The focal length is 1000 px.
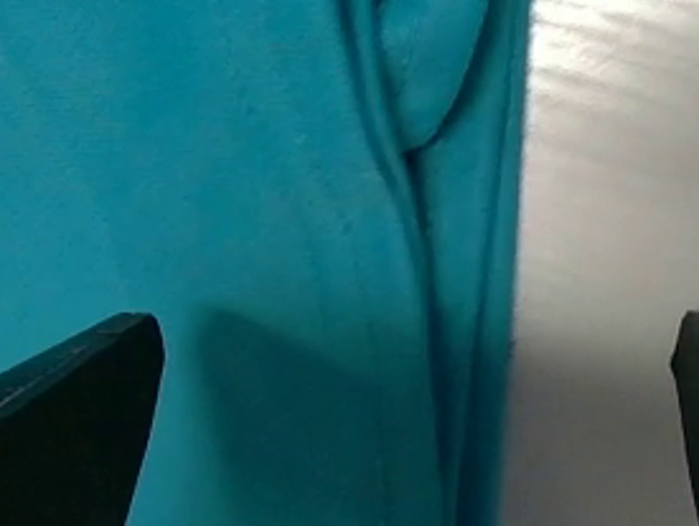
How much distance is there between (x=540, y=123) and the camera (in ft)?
0.481

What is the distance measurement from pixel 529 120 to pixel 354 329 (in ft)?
0.137

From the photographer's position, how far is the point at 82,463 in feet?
0.410

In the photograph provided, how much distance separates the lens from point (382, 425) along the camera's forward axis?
157mm

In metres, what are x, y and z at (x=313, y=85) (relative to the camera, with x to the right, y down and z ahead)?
(-0.005, -0.026, 0.145)

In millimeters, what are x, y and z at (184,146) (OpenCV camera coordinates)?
(-25, -18, 159)

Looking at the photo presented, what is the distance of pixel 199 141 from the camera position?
0.158 m

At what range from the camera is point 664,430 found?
0.149 meters

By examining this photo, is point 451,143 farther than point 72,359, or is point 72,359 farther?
point 451,143

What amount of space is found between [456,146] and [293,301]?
3.6 cm

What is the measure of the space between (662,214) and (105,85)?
8.8 centimetres

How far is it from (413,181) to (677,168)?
39 millimetres

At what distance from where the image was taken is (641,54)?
140 millimetres

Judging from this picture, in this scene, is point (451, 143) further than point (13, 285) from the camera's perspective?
No

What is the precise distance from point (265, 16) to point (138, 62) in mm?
24

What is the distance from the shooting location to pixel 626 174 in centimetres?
14.4

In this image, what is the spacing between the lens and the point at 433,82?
14.1 cm

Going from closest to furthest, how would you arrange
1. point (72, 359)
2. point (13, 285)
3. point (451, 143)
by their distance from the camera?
point (72, 359) < point (451, 143) < point (13, 285)

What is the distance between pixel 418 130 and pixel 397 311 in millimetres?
28

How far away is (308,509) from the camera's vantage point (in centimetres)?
16.4

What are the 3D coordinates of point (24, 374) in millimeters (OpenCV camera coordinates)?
(-37, 13, 121)

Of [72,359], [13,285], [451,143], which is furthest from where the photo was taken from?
[13,285]
